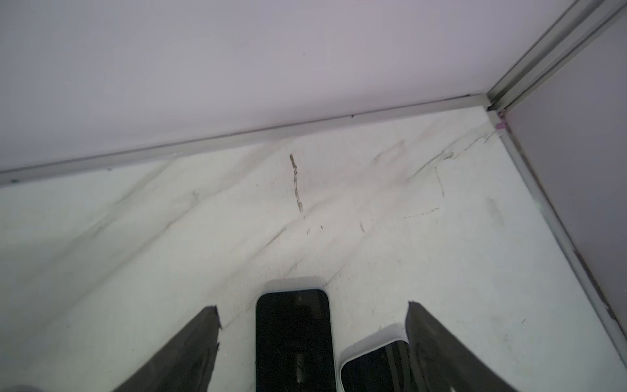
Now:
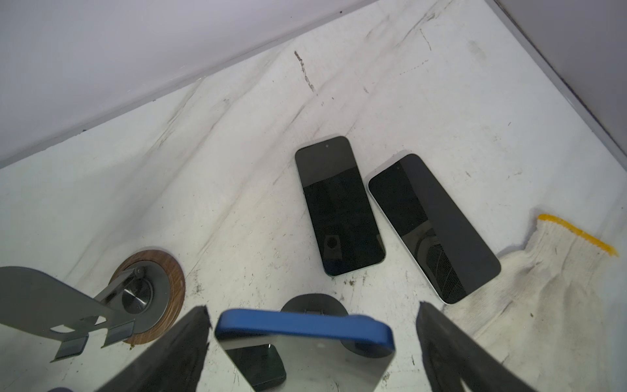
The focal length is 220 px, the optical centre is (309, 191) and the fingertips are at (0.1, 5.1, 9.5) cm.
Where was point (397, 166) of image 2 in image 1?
[381, 353]
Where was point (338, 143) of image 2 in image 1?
[314, 297]
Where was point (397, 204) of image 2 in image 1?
out of view
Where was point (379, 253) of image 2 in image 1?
out of view
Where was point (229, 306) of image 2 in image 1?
out of view
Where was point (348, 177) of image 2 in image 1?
[317, 347]
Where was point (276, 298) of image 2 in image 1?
out of view
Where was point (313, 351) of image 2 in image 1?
out of view
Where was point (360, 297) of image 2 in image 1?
out of view
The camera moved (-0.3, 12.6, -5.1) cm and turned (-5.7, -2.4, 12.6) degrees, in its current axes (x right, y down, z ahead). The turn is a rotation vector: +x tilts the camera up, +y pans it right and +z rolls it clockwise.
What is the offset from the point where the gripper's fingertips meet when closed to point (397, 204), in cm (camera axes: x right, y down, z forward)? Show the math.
In image 1: out of view, so can't triangulate
Depth ≈ 25.1 cm
Right of the camera ≈ 10.1 cm
Down from the camera ≈ 1.3 cm
From the fingertips = (right, down, depth) − fingertips = (10.1, 1.3, 25.1) − (0.1, 5.1, 9.5) = (10.0, -3.8, 15.6) cm
Is that point where the fingertips would close? no
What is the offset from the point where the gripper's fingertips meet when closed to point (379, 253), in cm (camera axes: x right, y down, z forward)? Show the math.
In image 1: out of view, so can't triangulate
Depth ≈ 24.0 cm
Right of the camera ≈ 7.7 cm
Down from the camera ≈ 6.2 cm
From the fingertips = (right, down, depth) − fingertips = (7.7, 6.2, 24.0) − (0.1, 5.1, 9.5) = (7.6, 1.1, 14.5) cm
Is that point where the fingertips would close? no
